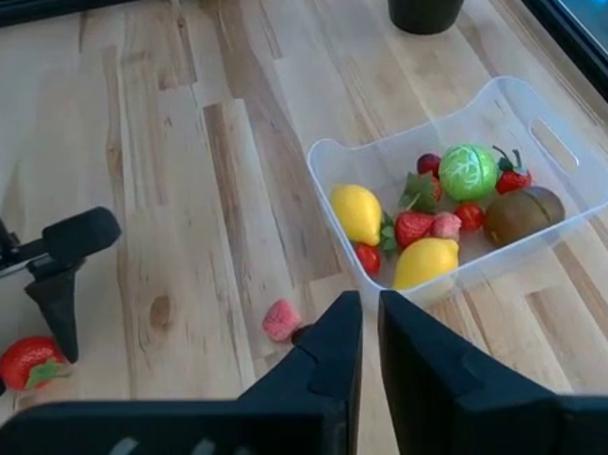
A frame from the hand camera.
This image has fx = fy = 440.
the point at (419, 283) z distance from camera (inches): 12.4
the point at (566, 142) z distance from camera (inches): 15.9
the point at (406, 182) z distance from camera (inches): 16.1
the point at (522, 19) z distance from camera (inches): 20.3
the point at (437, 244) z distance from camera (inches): 12.9
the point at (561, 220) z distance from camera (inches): 13.3
